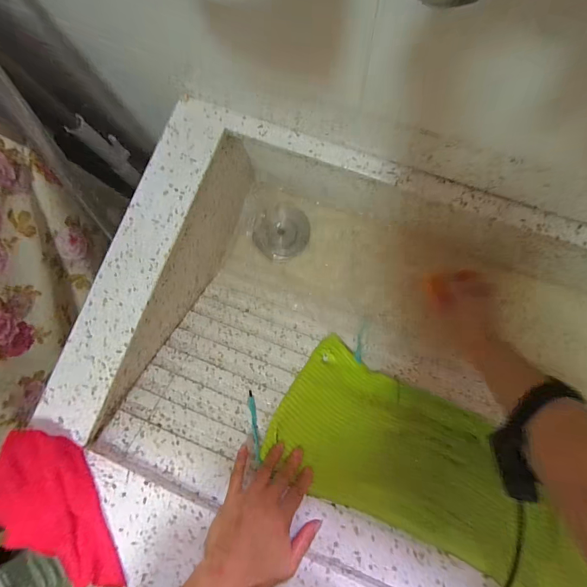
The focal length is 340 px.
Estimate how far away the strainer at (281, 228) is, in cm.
61.4
